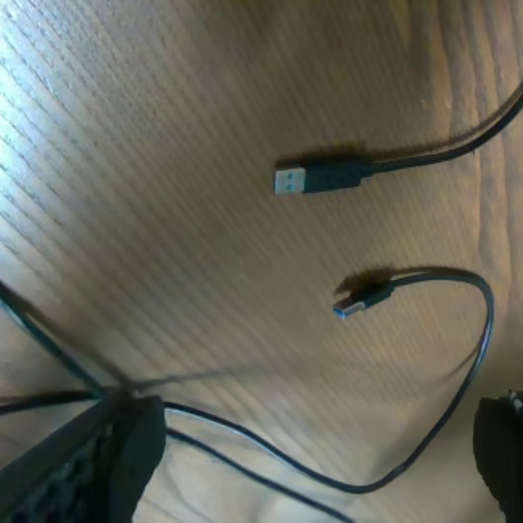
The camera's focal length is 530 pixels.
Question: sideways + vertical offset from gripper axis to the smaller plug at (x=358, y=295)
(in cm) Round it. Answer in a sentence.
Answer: Move 2 centimeters to the right and 8 centimeters down.

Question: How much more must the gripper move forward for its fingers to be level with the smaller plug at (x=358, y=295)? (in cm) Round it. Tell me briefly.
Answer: 18 centimeters forward.

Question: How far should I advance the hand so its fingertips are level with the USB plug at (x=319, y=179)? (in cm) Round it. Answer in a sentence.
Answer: That'd be 15 centimeters.

